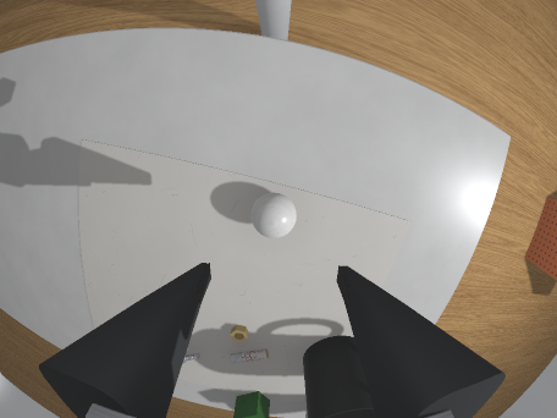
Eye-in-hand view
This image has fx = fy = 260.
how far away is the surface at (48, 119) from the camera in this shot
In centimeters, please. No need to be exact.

21 centimeters

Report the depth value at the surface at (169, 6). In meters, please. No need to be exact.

0.78 meters

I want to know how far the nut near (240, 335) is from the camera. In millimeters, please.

289 millimeters

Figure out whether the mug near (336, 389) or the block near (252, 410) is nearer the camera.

The mug

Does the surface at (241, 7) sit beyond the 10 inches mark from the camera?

Yes

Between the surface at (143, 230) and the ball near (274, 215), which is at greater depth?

The surface at (143, 230)

